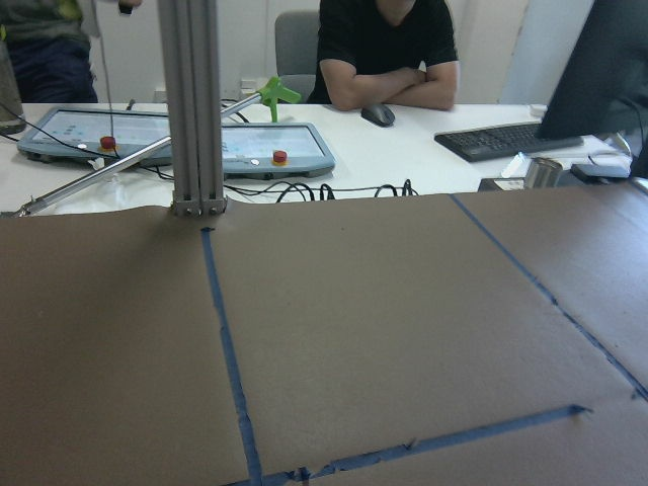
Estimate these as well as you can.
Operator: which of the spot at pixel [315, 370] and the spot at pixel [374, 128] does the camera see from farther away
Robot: the spot at pixel [374, 128]
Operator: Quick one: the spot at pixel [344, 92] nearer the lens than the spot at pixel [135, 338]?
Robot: no
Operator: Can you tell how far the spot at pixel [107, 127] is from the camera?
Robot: 99.7 centimetres
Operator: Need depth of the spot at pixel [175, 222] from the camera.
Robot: 60.8 centimetres
